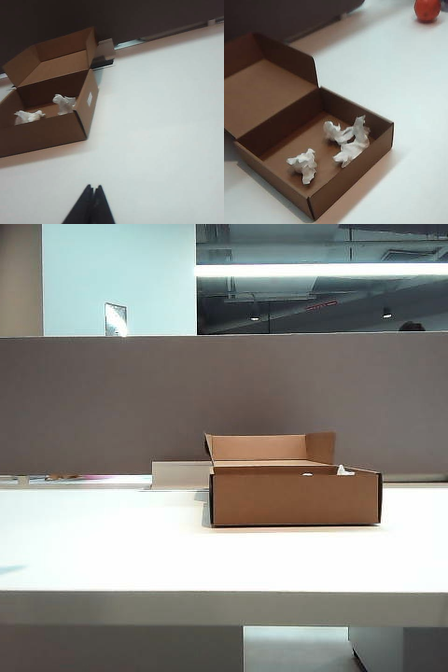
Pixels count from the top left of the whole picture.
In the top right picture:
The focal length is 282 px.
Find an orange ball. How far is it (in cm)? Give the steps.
Location: (426, 10)
Opposite edges: (414, 11), (439, 11)
Apparent size = 439 - 414 = 25 px
Actual size ~ 7.3 cm
Distance = focal length * actual size / apparent size = 282 * 7.3 / 25 = 82.3 cm
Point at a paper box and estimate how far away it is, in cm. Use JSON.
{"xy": [339, 193], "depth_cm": 45.2}
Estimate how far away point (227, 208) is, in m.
0.46
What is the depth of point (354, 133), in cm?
51.9
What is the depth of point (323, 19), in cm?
85.4
